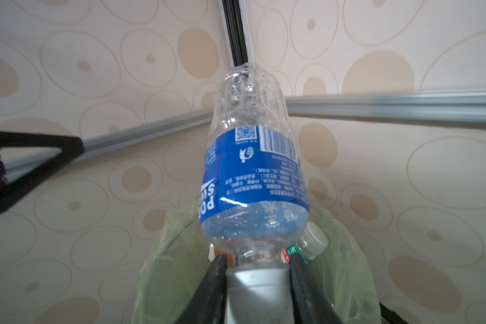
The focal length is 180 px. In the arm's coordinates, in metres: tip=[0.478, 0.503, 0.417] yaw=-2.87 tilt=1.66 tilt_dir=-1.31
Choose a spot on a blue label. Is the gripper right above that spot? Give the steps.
Blue label: at (252, 173)
Where the gripper would land: (257, 263)
Gap right in the image: about 0.004 m
Gap up in the image: about 0.008 m
Image right, in the arm's axes = (cos(yaw), sin(yaw)) = (cos(-2.87), sin(-2.87)) = (-0.963, -0.268)
Image up, in the arm's axes = (-sin(yaw), cos(yaw)) = (0.268, -0.963)
Move = gap right * image right + gap up * image up = 0.004 * (-0.963, -0.268) + 0.008 * (0.268, -0.963) = (-0.002, -0.009) m
Target = tip + move = (0.478, 0.503) + (-0.002, -0.009) = (0.476, 0.494) m
Distance to move = sqrt((-0.002)^2 + (-0.009)^2) = 0.009 m
Lined up (within 0.02 m)? 0.009 < 0.02, so yes
